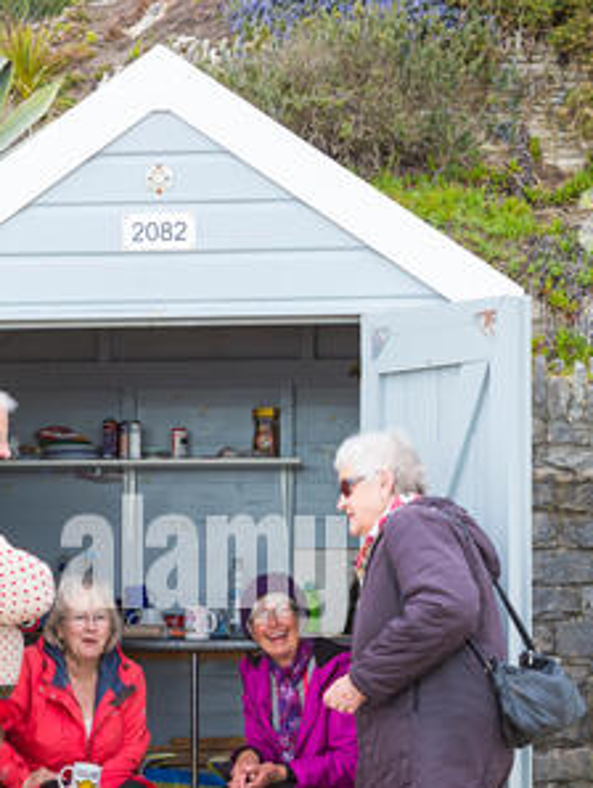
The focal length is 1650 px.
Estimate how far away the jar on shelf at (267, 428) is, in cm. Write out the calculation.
Opposite edges: (266, 406), (266, 457)
True size ≈ 22.8 cm
Apparent size = 457 - 406 = 51 px
Distance = focal length · true size / apparent size = 1650 · 22.8 / 51 = 737.6 cm
